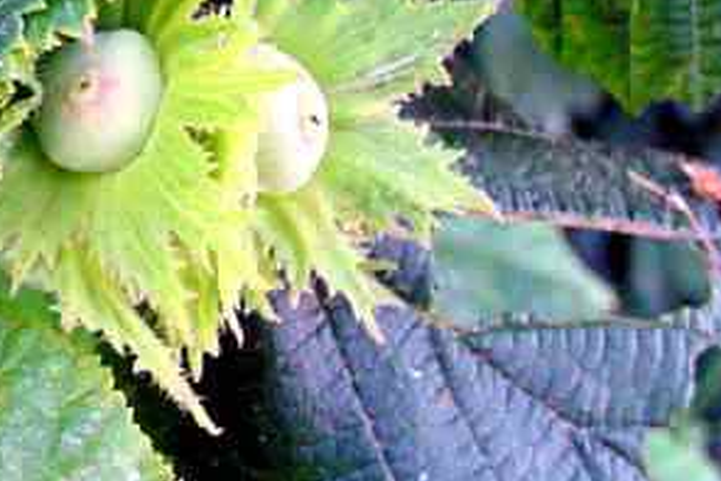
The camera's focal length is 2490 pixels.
Estimate the camera's range to the frilled green husk at pixel (x=204, y=148).
[a] 0.249 metres
[b] 0.446 metres
[c] 0.799 metres

a

